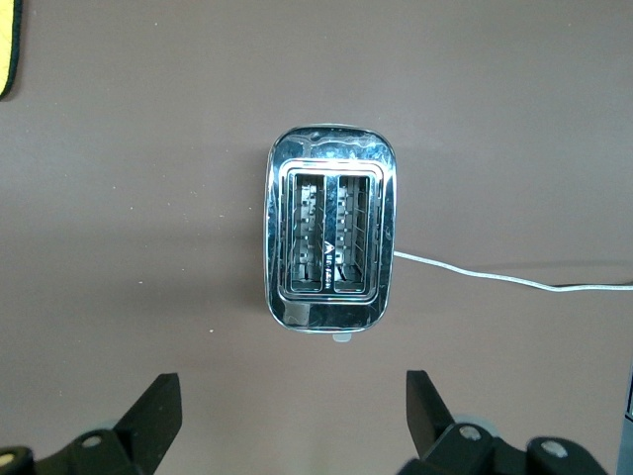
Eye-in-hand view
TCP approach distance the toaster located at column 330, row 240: 11.4 inches
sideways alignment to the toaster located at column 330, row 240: 1.1 inches to the right
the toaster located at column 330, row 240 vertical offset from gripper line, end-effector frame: 0.9 inches up
